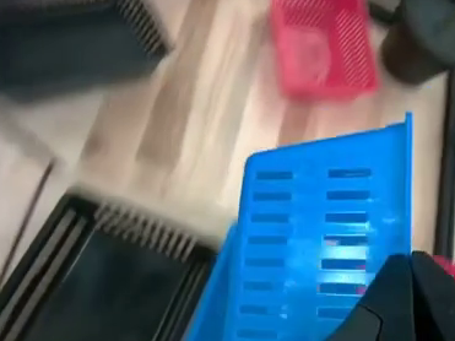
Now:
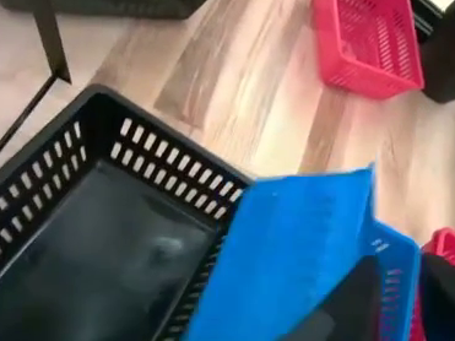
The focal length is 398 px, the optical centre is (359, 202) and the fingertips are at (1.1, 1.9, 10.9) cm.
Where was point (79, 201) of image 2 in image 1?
[81, 264]
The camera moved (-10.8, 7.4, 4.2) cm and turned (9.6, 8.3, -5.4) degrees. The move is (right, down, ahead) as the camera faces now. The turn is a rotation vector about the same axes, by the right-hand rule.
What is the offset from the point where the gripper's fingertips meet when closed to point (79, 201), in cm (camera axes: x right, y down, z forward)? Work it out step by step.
Same point in image 1: (81, 264)
Lens distortion: small
Without the rotation = (81, 264) rotated by (-9.6, -8.3, 5.4) degrees = (-38, 313)
Disparity in x = -38 - 79 = -117 px
Pixels from centre = -38 - 359 = -397 px
Depth = (focal length * move right - pixels from centre * move ahead) / disparity = (398 * (-10.8) - (-397) * 4.2) / (-117) = (-4298.4 - (-1667.4)) / (-117) = -2631 / (-117) = 22.5 cm
Right of the camera: about -16.0 cm
Down from the camera: about -0.1 cm
From the fingertips = (right, down, depth) - fingertips = (-16.0, -0.1, 22.5) - (1.1, 1.9, 10.9) = (-17.1, -2.0, 11.6) cm
Between the fingers? no
